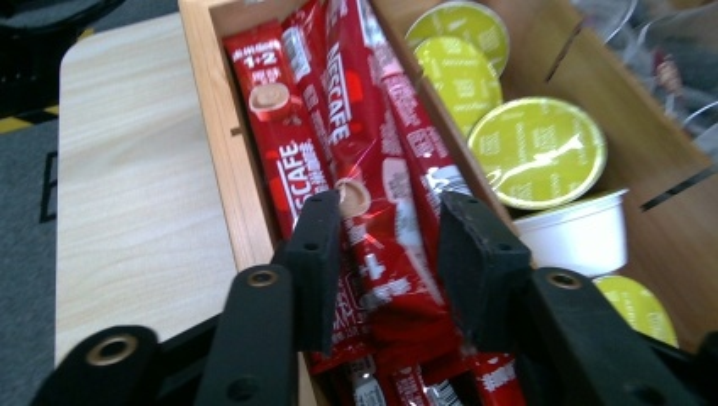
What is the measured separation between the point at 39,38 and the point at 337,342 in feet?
4.963

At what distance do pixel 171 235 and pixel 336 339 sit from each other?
0.132 metres

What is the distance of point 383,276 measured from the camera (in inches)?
3.70

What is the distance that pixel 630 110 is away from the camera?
134mm

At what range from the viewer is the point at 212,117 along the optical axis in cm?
13.2

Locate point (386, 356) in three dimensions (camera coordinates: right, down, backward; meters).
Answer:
(0.007, 0.039, -0.094)

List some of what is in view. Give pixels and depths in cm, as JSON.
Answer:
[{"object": "red coffee sachets", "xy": [364, 159], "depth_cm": 11.4}]

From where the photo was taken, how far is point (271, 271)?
0.069 meters

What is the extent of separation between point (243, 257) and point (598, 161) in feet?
0.451

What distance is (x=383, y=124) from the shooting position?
0.390ft

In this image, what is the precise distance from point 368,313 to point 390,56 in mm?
96

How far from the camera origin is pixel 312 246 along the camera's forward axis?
0.241 feet

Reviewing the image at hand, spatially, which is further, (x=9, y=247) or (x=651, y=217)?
(x=9, y=247)

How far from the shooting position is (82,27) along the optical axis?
45.06 inches

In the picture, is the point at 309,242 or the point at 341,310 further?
the point at 341,310

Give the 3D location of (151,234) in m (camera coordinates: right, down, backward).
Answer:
(-0.111, 0.017, -0.195)

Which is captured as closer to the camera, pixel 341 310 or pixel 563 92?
pixel 341 310

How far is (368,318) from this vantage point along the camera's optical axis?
9.8 cm
